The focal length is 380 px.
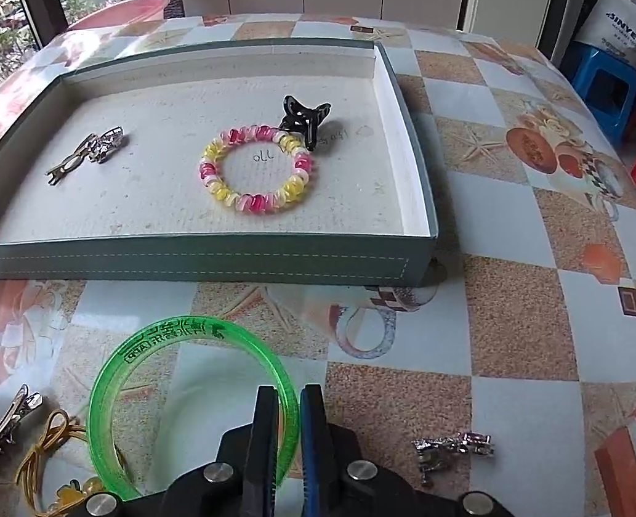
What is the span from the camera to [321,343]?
156 millimetres

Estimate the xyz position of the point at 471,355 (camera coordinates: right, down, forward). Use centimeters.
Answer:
(6.8, 4.1, 15.4)

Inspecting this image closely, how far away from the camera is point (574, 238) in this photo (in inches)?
7.73

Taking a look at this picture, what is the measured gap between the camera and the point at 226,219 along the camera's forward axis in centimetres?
19.2

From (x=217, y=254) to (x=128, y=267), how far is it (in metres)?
0.047

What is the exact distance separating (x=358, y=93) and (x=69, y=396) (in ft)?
0.896

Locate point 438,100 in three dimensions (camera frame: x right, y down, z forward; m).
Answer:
(0.098, -0.129, 0.278)

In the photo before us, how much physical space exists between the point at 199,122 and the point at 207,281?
0.133 m

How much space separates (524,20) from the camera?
97.4 cm

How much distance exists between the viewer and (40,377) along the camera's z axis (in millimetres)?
138

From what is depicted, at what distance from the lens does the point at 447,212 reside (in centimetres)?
20.3

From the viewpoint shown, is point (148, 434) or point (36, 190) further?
point (36, 190)

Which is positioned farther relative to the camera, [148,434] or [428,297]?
[428,297]

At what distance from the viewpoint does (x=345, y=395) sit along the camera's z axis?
142 mm

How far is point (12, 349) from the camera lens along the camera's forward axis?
0.146 meters

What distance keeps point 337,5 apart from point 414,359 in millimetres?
1442

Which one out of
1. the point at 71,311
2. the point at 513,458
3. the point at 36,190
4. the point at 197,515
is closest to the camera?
the point at 197,515
